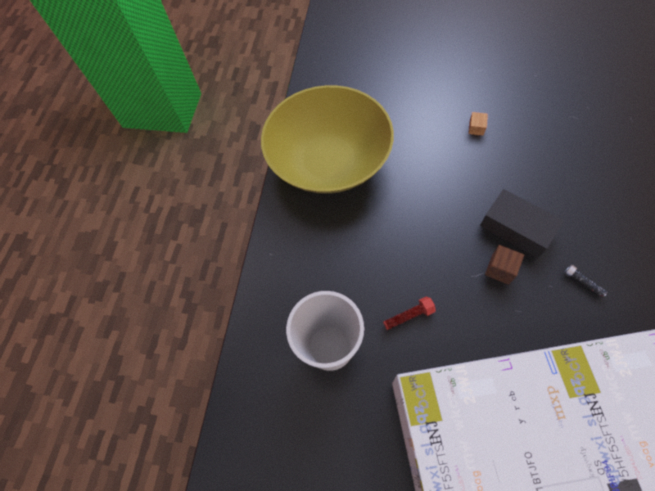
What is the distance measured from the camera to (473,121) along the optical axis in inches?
20.68

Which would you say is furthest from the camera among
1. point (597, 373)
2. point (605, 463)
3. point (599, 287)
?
point (599, 287)

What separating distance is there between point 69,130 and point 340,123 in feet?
5.56

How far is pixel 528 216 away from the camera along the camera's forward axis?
0.45m

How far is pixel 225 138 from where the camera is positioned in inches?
67.67

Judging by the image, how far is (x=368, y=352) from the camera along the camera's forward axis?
16.83 inches

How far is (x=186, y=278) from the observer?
146.5cm

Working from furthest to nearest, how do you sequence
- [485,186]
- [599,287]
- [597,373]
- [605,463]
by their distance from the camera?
1. [485,186]
2. [599,287]
3. [597,373]
4. [605,463]

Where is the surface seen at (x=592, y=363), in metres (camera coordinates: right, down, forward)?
(0.221, 0.099, 0.357)

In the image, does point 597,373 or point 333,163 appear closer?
point 597,373

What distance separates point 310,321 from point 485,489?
19.6 centimetres

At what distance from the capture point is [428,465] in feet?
1.09

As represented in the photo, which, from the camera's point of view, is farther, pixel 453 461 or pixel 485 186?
pixel 485 186

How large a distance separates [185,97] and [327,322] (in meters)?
1.53

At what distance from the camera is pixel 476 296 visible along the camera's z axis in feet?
1.46

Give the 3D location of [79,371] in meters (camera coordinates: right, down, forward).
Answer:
(-0.786, 0.400, 1.350)

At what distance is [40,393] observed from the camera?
1329 millimetres

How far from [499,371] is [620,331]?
15.9 centimetres

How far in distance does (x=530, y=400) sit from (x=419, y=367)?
104mm

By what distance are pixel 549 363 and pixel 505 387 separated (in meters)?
0.04

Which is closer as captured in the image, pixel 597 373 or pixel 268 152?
pixel 597 373

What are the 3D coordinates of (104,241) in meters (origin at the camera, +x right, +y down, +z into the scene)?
(-0.809, -0.013, 1.548)

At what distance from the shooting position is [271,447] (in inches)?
15.58
